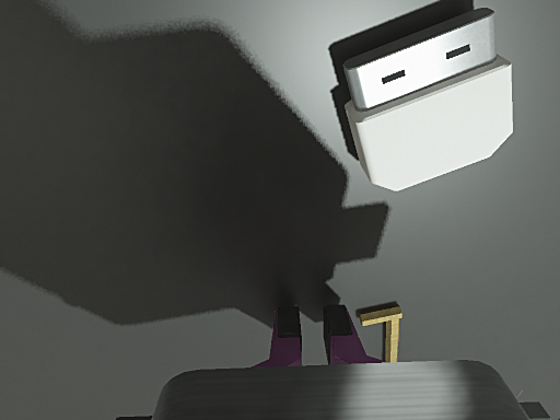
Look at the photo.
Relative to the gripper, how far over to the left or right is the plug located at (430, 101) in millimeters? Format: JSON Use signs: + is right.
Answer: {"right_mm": 24}
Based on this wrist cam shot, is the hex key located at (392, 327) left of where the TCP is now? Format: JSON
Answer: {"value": false}
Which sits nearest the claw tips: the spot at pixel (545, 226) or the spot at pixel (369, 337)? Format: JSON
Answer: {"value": "spot at pixel (369, 337)"}
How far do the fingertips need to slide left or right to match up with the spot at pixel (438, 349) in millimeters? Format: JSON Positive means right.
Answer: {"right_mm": 53}
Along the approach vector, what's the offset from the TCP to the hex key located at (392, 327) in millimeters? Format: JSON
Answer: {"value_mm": 5}
